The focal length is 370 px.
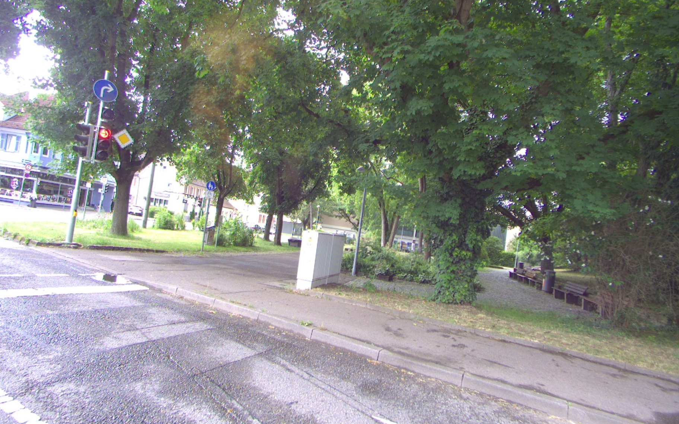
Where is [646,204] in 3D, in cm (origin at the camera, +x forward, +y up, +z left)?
(692, 12, -571)

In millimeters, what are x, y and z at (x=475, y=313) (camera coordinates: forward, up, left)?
(7833, -2095, -2902)

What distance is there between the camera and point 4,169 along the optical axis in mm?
36478

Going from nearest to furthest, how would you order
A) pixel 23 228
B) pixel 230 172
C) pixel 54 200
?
pixel 23 228 < pixel 230 172 < pixel 54 200

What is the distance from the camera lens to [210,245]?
1559cm

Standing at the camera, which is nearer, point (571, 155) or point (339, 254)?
point (571, 155)

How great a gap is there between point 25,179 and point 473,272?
44.2 m

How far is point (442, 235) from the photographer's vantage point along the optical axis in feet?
29.2

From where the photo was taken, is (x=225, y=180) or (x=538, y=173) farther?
(x=225, y=180)

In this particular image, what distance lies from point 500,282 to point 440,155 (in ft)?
53.4

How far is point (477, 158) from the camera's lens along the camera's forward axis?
21.5ft

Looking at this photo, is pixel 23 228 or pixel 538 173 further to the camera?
pixel 23 228

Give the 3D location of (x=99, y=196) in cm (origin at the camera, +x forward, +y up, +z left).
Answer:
(4486, 182, 2949)

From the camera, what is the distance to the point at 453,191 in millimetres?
8094

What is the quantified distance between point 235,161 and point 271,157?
37.8ft

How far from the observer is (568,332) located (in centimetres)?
738

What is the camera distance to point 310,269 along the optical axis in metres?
8.31

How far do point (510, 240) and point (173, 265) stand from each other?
2513 inches

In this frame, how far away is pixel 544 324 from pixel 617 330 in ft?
4.66

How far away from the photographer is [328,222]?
7303cm

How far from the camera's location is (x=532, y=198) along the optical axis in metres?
8.14

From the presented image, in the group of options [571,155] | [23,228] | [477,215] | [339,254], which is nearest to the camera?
[571,155]

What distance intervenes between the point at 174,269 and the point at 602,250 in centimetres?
967
